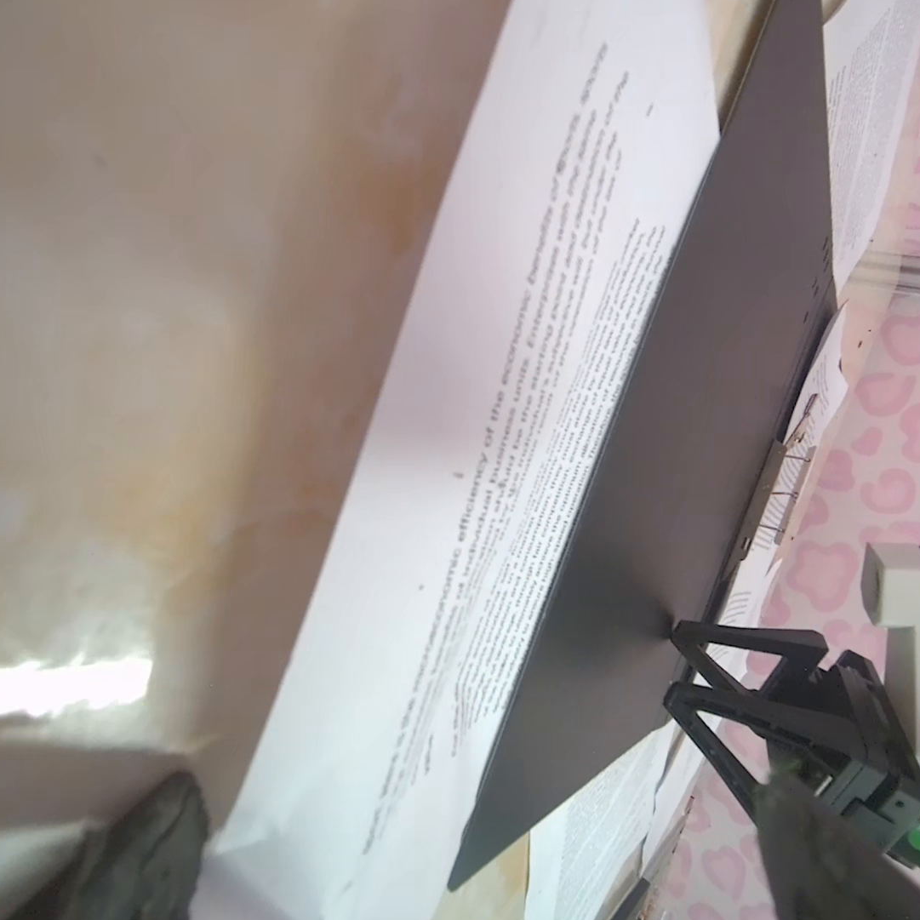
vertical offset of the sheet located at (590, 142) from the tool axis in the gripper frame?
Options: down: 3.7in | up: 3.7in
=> up: 3.7in
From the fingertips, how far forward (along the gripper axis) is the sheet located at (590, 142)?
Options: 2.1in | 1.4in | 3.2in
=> 3.2in
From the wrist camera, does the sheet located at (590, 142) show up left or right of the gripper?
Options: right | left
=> right
